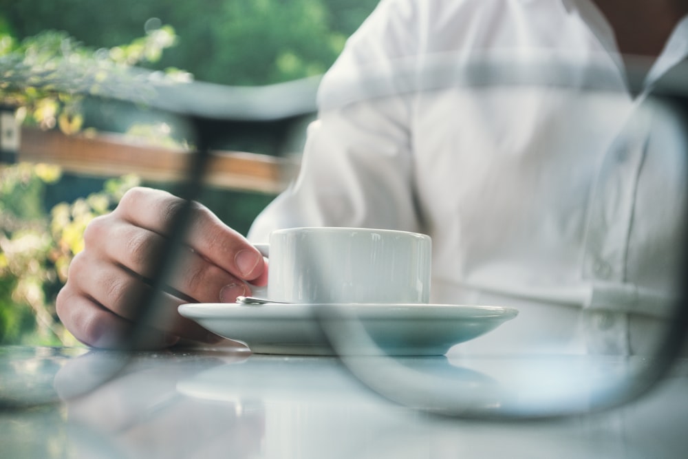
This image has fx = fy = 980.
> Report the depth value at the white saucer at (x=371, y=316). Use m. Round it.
0.41 meters
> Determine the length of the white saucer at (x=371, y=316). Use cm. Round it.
15 centimeters
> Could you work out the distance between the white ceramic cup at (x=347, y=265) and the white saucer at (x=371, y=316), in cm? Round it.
5 centimeters
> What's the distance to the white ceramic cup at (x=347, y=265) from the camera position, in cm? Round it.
45 centimeters
